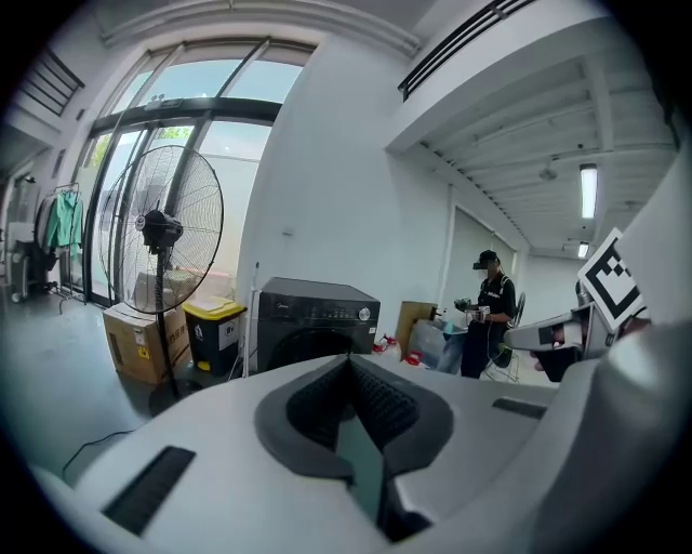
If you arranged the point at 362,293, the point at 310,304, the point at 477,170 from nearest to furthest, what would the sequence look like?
the point at 310,304
the point at 362,293
the point at 477,170

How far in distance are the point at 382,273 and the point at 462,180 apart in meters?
1.879

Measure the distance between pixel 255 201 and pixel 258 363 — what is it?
1.206 meters

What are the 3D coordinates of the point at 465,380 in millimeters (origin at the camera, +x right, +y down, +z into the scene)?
(61, 53, 64)

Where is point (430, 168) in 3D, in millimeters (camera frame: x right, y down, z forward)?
(1046, -1335, 1653)

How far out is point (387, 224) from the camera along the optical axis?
160.8cm

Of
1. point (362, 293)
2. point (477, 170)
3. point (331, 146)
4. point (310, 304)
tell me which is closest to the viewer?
point (310, 304)

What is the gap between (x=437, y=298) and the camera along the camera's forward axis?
1.990 meters

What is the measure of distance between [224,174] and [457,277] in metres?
3.188

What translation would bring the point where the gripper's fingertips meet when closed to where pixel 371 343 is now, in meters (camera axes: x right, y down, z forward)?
(0.130, 0.304, 0.721)

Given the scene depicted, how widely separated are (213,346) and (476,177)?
3.499 meters

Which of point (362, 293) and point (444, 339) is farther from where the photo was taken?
point (444, 339)

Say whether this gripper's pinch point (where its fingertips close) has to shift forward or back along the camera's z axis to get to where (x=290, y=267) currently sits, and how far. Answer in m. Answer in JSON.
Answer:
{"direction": "forward", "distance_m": 1.238}

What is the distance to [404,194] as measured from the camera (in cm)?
163.8

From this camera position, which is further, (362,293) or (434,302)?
(434,302)

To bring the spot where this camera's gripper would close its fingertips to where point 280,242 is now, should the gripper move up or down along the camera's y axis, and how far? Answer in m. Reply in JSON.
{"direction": "up", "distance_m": 0.338}

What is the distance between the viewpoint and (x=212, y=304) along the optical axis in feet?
3.293

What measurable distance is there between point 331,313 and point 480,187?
2934 mm

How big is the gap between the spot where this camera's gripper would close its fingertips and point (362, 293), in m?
0.885

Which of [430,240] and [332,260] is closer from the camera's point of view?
[332,260]

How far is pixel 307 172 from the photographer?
50.66 inches

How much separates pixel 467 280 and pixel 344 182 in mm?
2316

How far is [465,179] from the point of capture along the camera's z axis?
1.860 m

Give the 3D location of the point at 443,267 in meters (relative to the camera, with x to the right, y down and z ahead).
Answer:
(1.282, -0.118, 1.944)

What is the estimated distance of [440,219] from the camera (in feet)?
6.128

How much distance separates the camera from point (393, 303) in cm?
175.2

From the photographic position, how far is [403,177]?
1608 mm
